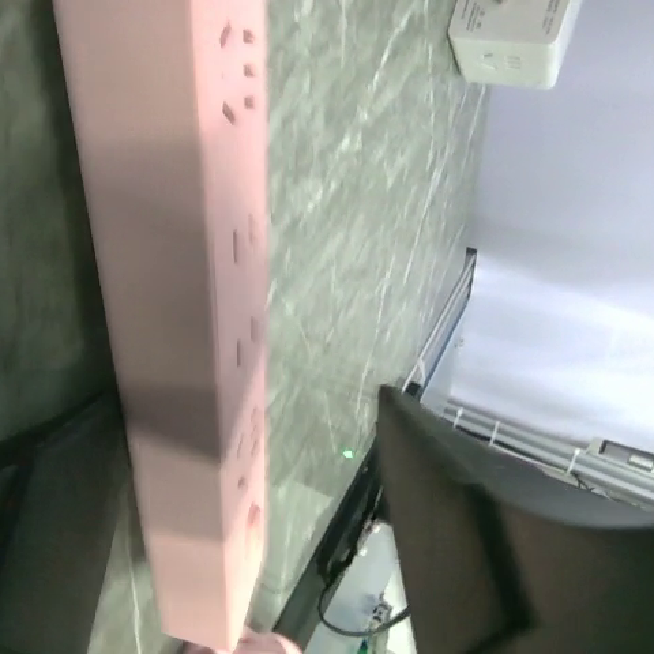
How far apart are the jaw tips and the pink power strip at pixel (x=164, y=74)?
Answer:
Looks like 86 millimeters.
